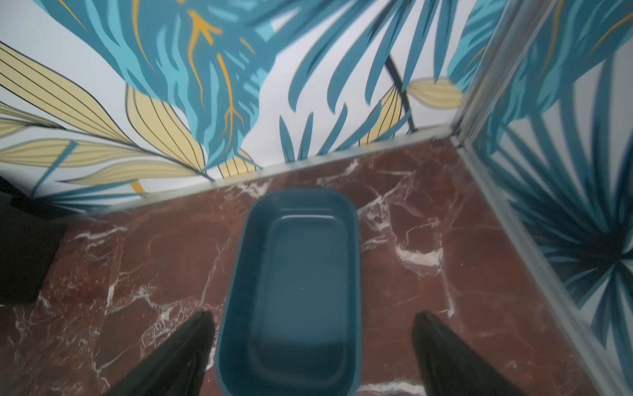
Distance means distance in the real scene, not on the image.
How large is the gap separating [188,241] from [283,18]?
0.366m

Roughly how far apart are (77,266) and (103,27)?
1.328 ft

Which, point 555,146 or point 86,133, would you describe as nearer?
point 555,146

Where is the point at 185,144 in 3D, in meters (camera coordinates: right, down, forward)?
(-0.227, -0.086, 0.403)

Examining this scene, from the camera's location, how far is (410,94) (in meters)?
0.389

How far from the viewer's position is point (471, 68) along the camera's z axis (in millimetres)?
366

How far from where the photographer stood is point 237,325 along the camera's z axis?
29.5 centimetres

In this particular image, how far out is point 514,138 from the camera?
0.358 metres

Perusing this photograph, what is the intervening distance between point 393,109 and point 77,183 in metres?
0.625

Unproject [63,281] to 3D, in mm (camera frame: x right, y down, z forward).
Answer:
(-460, 150, 411)

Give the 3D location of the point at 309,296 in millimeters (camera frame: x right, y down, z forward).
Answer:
(-2, 140, 330)

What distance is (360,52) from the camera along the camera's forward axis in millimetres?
320

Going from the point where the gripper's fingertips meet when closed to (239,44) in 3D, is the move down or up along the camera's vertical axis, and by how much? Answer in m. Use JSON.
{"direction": "up", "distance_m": 0.234}

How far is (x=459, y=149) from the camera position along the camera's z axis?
407 mm

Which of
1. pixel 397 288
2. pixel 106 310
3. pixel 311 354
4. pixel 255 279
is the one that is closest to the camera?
pixel 311 354

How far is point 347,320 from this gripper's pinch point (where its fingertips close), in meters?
0.243

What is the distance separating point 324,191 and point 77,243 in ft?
1.675

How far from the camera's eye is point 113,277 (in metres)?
0.399

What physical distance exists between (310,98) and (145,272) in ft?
1.319

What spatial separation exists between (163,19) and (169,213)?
0.313 m

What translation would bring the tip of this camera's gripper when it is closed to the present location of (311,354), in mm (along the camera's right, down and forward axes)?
(-1, 147, 200)

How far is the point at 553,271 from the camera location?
33.2 centimetres

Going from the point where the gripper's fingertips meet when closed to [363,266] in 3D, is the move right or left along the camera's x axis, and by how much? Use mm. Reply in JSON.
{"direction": "right", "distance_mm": 80}

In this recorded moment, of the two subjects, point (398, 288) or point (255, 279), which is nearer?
point (398, 288)

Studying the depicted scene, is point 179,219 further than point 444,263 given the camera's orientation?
Yes

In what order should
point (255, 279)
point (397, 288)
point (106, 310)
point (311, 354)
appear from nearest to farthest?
point (311, 354) → point (397, 288) → point (255, 279) → point (106, 310)

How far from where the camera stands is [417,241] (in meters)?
0.341
